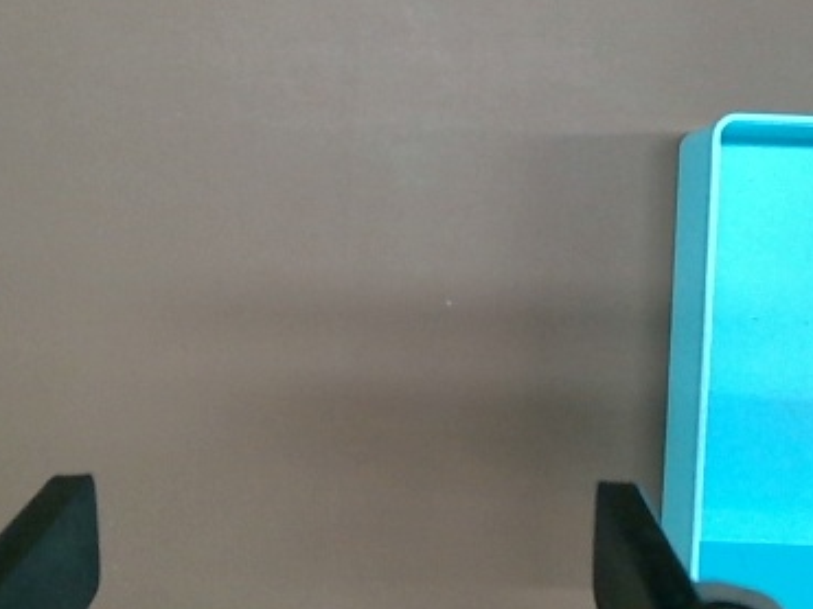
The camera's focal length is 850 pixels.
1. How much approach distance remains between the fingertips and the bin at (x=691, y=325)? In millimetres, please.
387
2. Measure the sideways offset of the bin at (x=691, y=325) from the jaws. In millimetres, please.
199 right
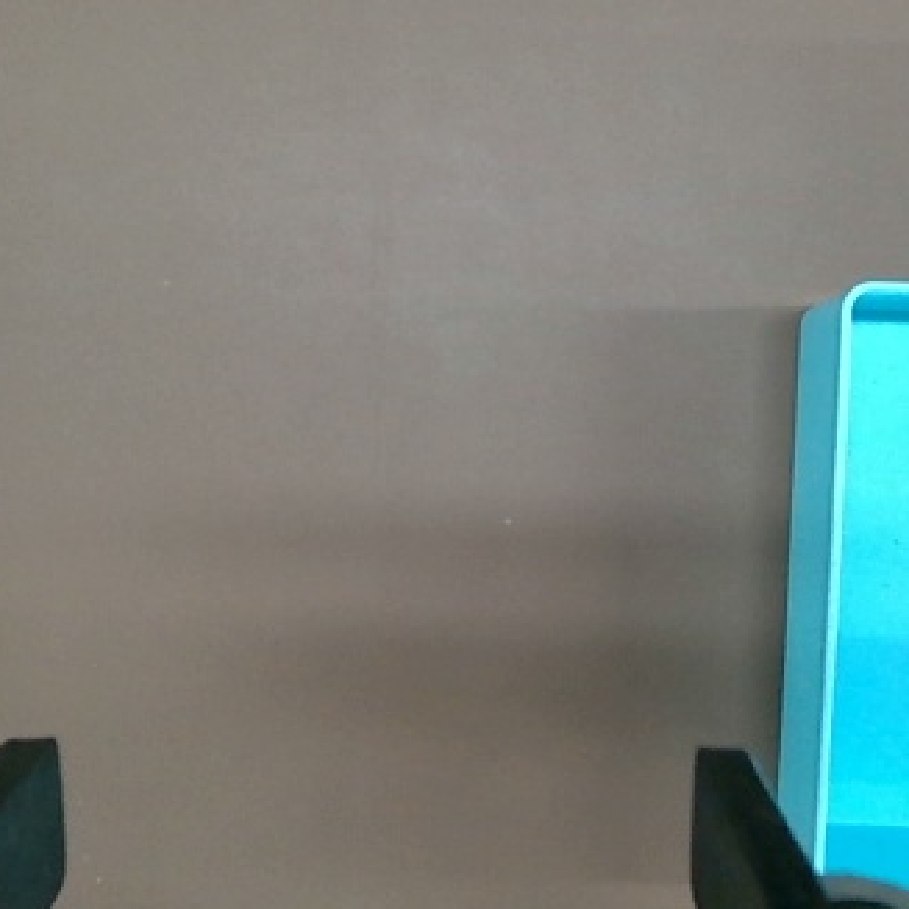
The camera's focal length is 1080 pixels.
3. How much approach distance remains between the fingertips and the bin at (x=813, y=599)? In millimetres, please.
383
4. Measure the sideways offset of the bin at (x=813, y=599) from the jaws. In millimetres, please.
198 right
